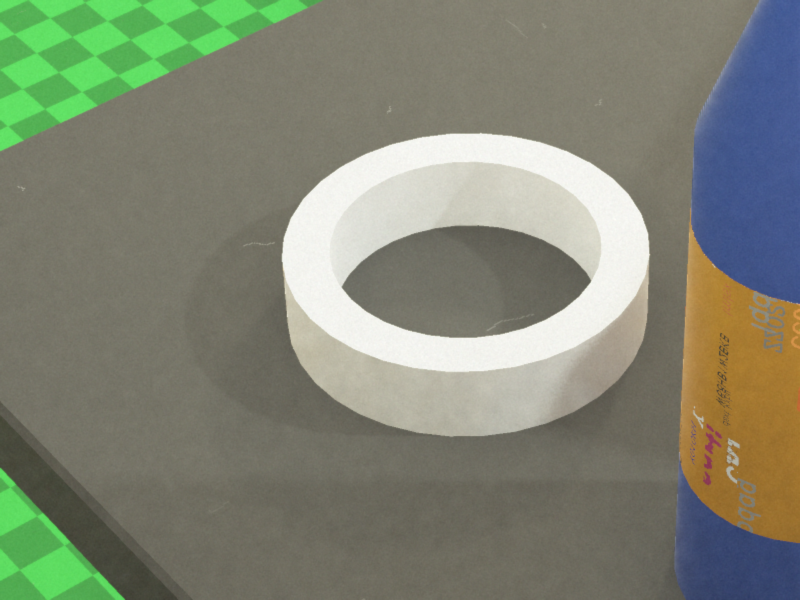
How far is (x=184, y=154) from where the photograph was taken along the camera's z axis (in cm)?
81.4

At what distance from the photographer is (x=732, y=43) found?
2.777 feet

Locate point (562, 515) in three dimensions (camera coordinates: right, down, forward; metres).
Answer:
(0.043, 0.056, 0.693)

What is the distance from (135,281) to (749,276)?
0.795ft

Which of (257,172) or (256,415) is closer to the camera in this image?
(256,415)

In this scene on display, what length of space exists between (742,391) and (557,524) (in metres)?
0.101

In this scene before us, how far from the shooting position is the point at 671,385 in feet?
2.391

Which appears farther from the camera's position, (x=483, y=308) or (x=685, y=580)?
(x=483, y=308)

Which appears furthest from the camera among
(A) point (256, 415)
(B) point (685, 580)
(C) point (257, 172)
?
(C) point (257, 172)

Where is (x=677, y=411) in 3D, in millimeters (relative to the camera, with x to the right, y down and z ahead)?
(76, 30, 721)

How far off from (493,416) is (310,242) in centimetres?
7.5

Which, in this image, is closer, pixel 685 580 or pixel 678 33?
pixel 685 580

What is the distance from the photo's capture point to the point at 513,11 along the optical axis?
2.834ft

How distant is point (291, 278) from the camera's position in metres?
0.731

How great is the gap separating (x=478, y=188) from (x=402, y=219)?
0.079ft

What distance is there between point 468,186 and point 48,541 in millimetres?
1225

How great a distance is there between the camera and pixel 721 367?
1.989ft

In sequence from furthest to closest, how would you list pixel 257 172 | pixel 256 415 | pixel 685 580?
pixel 257 172
pixel 256 415
pixel 685 580

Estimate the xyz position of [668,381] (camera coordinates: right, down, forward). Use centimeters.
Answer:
(7.4, 2.2, 73.0)

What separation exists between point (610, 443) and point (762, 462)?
0.101 metres

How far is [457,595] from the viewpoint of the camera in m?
0.674

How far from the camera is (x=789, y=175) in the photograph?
1.845ft

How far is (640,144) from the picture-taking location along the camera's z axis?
80.9cm
